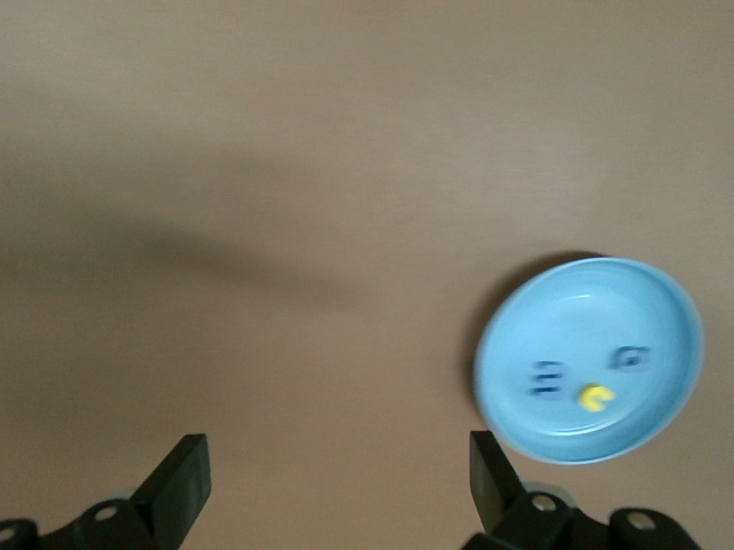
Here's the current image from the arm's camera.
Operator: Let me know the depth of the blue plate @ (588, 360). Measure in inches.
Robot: The camera is 15.9 in from the blue plate @ (588, 360).
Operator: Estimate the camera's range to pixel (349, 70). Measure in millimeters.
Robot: That's 343 mm.
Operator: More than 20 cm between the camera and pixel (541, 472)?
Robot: Yes.
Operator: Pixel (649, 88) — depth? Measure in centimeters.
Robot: Looks like 35.6 cm.
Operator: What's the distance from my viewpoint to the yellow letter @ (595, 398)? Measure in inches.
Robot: 16.2 in from the camera.
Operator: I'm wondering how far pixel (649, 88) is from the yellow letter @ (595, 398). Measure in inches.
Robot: It's about 10.7 in.
